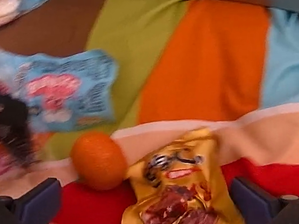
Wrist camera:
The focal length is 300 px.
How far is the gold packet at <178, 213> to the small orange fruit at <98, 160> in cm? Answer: Roughly 5.3 cm
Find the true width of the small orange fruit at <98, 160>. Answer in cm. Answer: Roughly 3.0 cm
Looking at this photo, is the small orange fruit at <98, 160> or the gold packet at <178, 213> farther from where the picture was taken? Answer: The small orange fruit
